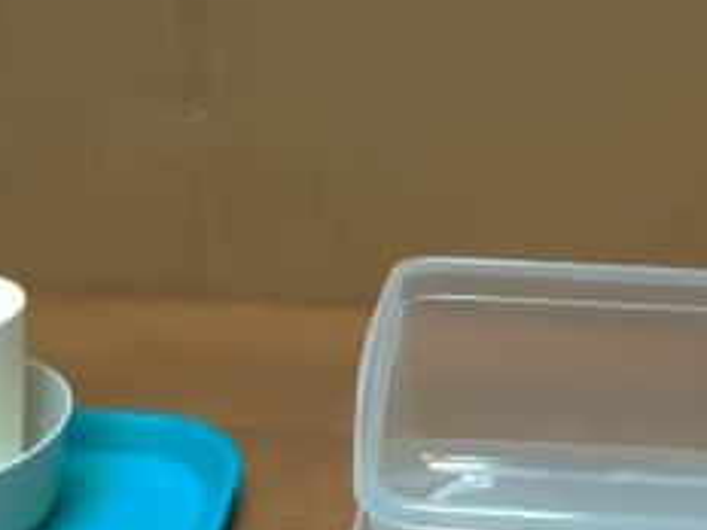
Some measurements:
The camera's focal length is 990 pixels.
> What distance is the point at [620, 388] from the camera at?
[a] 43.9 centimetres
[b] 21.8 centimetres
[a]
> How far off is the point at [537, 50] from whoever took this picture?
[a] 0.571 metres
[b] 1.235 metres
[a]
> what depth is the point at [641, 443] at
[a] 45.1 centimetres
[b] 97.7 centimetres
[a]
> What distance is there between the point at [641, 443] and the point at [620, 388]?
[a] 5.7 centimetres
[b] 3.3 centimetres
[b]
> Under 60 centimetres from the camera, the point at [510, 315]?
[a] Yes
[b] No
[a]
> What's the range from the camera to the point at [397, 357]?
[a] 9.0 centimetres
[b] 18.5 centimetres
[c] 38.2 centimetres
[c]
